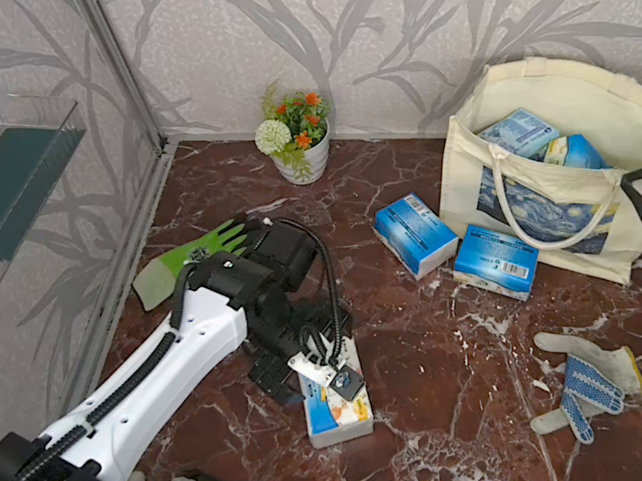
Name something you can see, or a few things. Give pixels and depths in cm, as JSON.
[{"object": "blue barcode tissue pack", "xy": [407, 227], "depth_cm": 99.3}, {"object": "beige blue striped glove", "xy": [594, 380], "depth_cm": 86.0}, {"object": "blue tissue pack near bag", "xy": [501, 263], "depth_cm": 94.6}]
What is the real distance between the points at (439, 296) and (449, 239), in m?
0.101
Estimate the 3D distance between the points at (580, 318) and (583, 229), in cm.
19.5
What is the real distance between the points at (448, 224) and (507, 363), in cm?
26.5
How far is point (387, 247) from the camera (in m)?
1.038
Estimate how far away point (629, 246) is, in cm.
94.3
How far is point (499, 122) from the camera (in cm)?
100.4
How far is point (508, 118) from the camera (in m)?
1.013
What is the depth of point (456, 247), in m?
1.007
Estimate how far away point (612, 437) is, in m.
0.839
